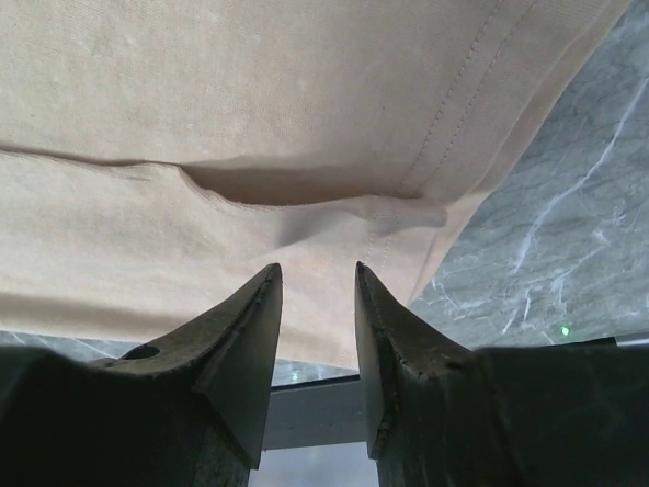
Going 10 mm along the direction the fingers point: short of the tan cloth near column 190, row 124 still?
=> Yes.
Is the tan cloth near column 190, row 124 sitting left or right of the fingertips?
=> Left.
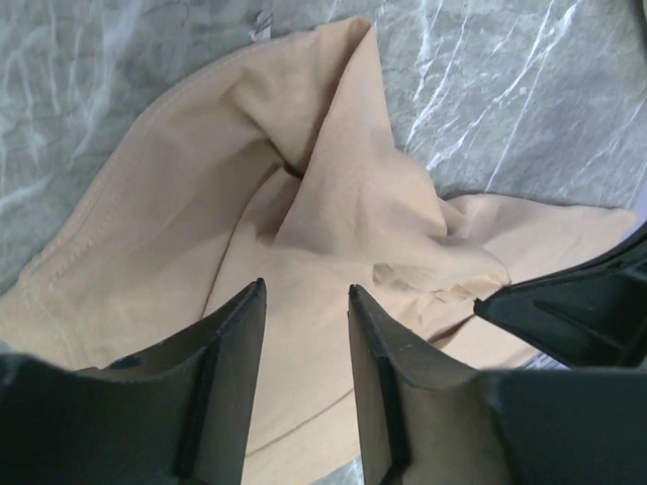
Going 20 mm along the direction the fingers point: short of the tan cloth near column 196, row 211 still?
=> Yes.
Is the tan cloth near column 196, row 211 sitting left or right of the fingertips?
=> Left.
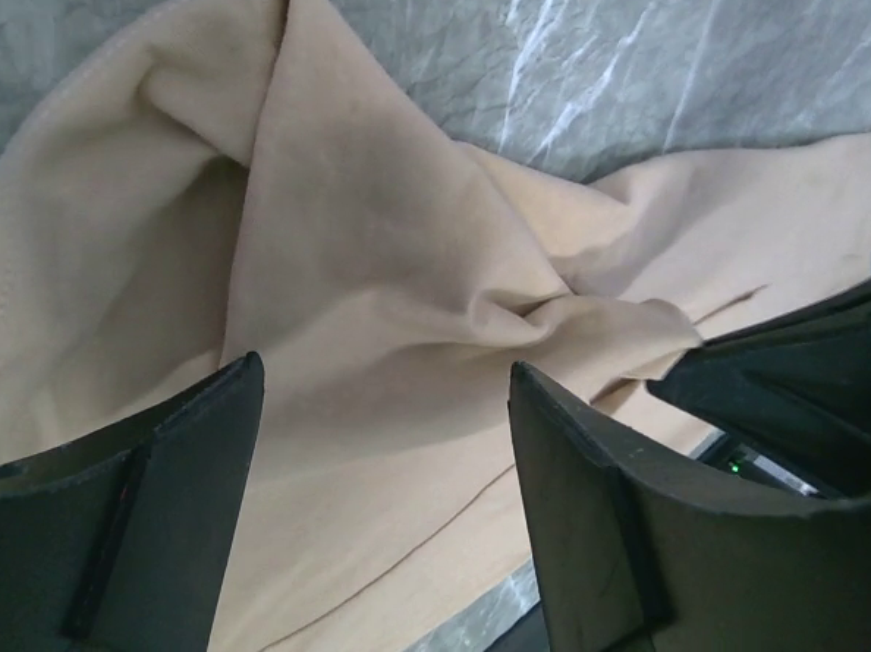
Going 18 mm along the direction the fingers point: short of the tan cloth near column 228, row 189 still?
=> Yes.
Is the tan cloth near column 228, row 189 sitting left or right of the fingertips?
=> Left.
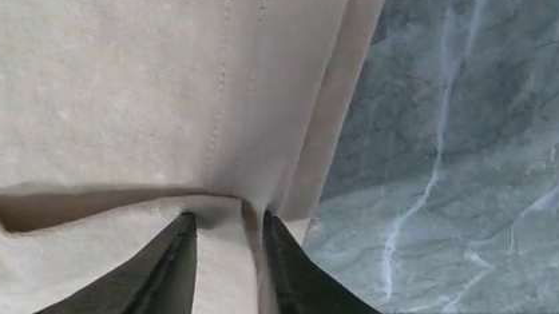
Going 40 mm along the direction the fingers point: short of the tan cloth near column 72, row 31 still?
=> No.
Is the tan cloth near column 72, row 31 sitting left or right of the fingertips?
=> Left.
